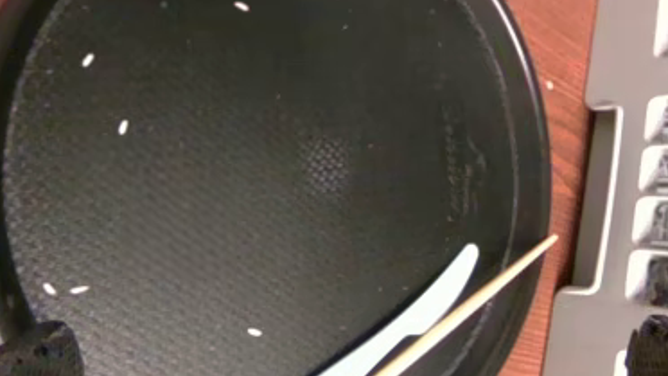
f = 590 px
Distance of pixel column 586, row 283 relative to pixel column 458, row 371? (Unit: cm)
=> Estimated: 12.9 cm.
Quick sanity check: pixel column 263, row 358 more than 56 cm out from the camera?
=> No
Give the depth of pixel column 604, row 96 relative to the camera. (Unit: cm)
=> About 46.2 cm.
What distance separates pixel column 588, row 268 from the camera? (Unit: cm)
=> Maybe 44.4 cm.
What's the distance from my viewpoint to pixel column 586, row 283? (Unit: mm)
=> Roughly 443 mm from the viewpoint.
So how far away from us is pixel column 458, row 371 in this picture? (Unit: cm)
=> 39.4 cm from the camera.
